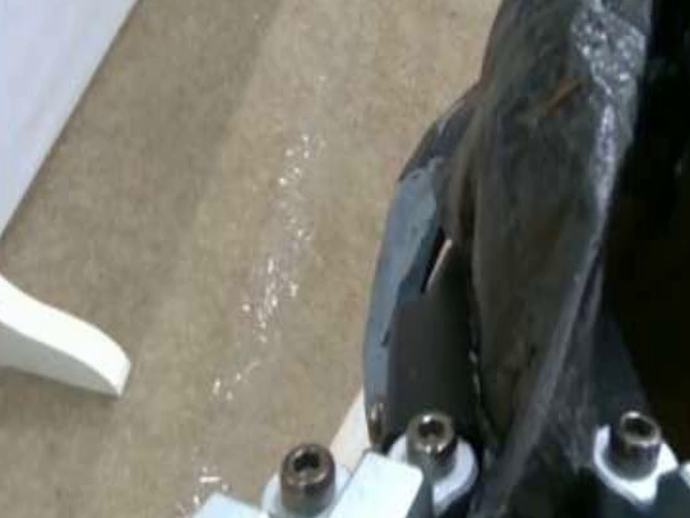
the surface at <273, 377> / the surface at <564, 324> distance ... 511 mm.
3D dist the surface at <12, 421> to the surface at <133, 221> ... 172 mm.
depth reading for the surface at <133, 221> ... 639 mm.
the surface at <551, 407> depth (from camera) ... 90 mm.
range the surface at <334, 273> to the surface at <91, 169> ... 250 mm.
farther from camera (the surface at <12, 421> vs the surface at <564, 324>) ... The surface at <12, 421>.
